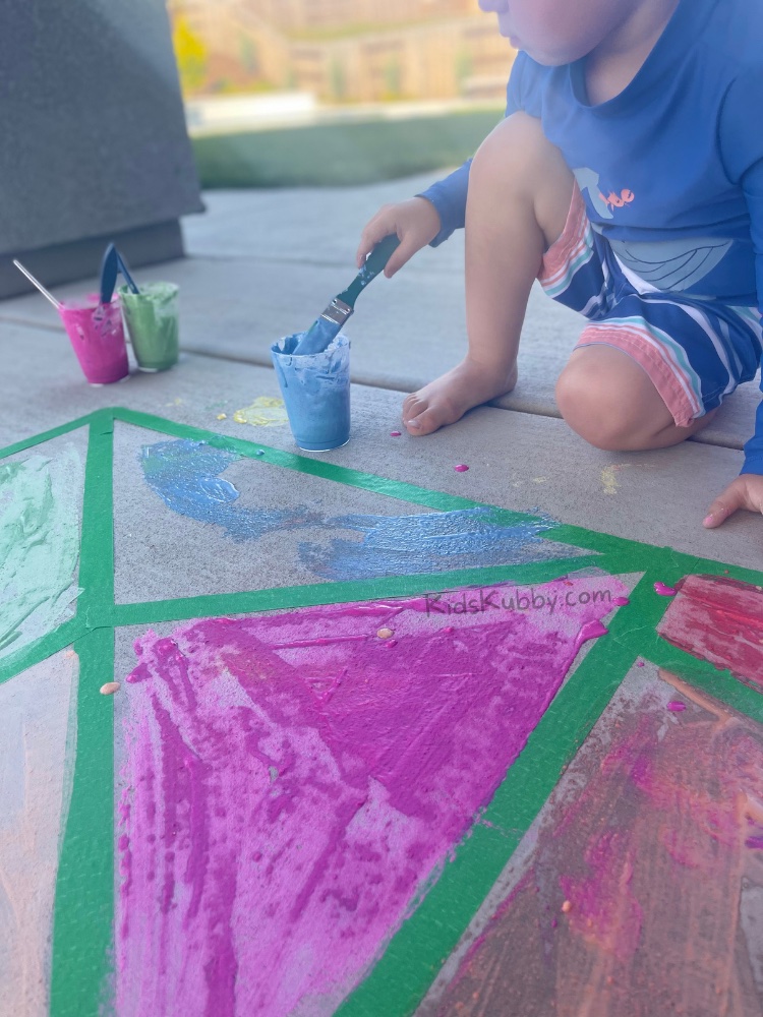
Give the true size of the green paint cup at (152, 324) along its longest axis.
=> approximately 9.4 cm
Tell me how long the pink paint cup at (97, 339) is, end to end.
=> approximately 9.0 cm
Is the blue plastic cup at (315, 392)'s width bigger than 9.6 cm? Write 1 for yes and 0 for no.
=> 0
